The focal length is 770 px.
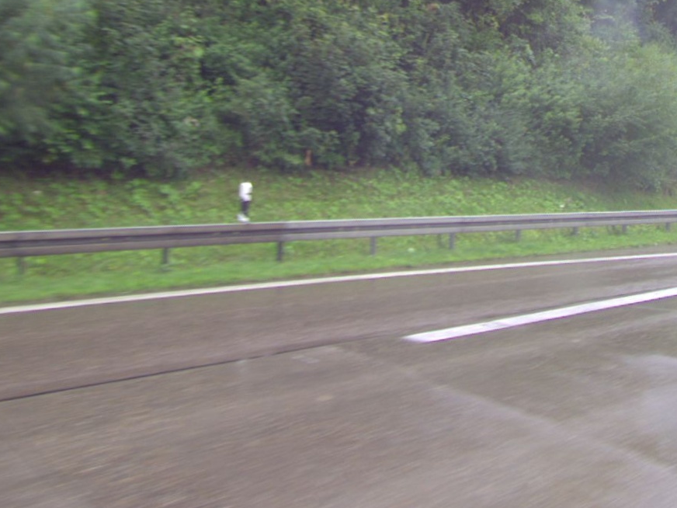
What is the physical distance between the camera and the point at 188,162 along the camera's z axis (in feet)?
51.3

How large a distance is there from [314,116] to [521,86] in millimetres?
7295

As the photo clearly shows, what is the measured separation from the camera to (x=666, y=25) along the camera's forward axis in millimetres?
51505

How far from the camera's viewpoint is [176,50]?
1648 cm

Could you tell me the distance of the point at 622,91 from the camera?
2433 cm

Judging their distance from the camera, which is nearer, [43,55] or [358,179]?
[43,55]

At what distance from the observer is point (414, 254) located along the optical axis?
1338cm

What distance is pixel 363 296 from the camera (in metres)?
9.39

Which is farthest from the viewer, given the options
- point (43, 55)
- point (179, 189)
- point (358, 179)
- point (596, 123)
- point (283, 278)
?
point (596, 123)

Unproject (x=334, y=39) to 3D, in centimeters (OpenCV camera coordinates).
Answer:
(-10, -488, 1783)

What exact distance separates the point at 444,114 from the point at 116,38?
31.6 feet

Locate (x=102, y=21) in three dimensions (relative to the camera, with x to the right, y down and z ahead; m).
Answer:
(-5.05, -4.78, 16.15)

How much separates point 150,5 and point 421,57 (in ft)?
25.8

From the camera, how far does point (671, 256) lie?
1441 cm

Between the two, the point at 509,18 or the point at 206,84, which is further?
the point at 509,18

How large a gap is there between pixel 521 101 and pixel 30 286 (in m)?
16.4

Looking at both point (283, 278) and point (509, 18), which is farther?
point (509, 18)

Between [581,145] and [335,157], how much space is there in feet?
30.2

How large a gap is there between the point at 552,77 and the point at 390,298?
17239 mm

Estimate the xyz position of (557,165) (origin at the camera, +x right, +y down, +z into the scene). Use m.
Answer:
(6.85, -2.67, 23.90)

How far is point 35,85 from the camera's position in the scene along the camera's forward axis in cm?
1378

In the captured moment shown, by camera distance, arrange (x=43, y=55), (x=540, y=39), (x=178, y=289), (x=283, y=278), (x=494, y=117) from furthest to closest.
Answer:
(x=540, y=39), (x=494, y=117), (x=43, y=55), (x=283, y=278), (x=178, y=289)

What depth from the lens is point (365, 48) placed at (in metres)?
18.1
